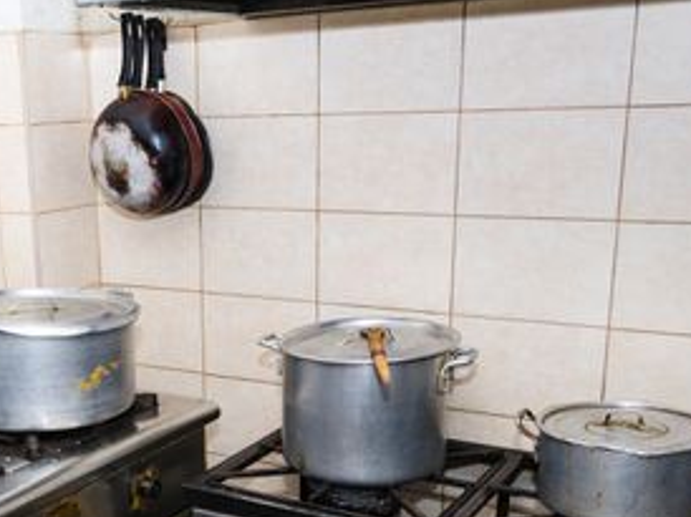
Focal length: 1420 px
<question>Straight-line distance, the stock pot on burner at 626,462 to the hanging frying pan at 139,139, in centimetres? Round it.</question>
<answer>around 121 cm</answer>
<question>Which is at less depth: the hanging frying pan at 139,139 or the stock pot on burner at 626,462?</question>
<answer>the stock pot on burner</answer>
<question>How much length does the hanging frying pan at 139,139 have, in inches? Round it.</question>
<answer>around 17 in</answer>
